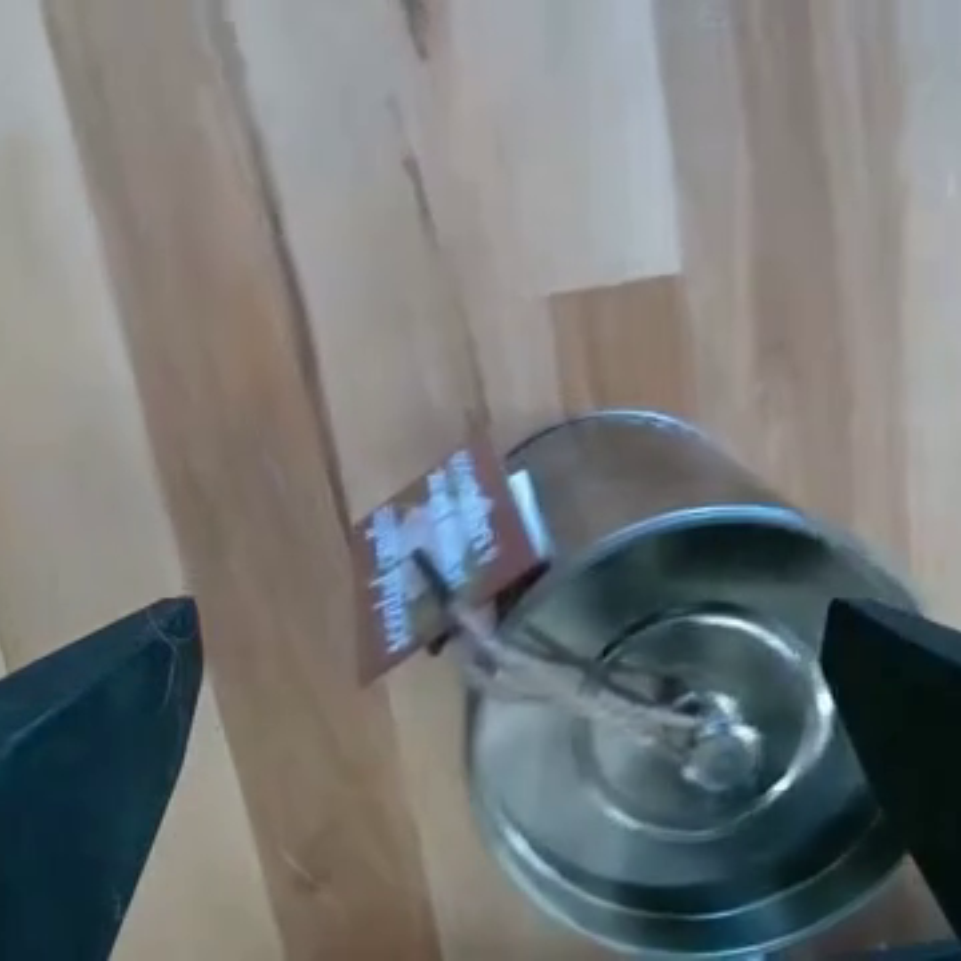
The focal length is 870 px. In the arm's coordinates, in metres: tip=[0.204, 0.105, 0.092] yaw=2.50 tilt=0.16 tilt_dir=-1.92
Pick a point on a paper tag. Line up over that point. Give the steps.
Paper tag: pixel (449, 553)
Where the gripper would land: (527, 589)
Gap right in the image ~ -0.011 m
Gap up in the image ~ 0.000 m
Image right, in the arm's axes = (cos(yaw), sin(yaw)) = (cos(2.50), sin(2.50)) = (-0.801, 0.598)
Image up, in the arm's axes = (-sin(yaw), cos(yaw)) = (-0.598, -0.801)
Move = gap right * image right + gap up * image up = -0.011 * (-0.801, 0.598) + 0.000 * (-0.598, -0.801) = (0.009, -0.007) m
Goal = tip + move = (0.204, 0.105) + (0.009, -0.007) = (0.213, 0.098) m
Length of the move = sqrt(0.009**2 + (-0.007)**2) = 0.011 m
Already lined up (within 0.02 m)? 0.011 < 0.02, so yes
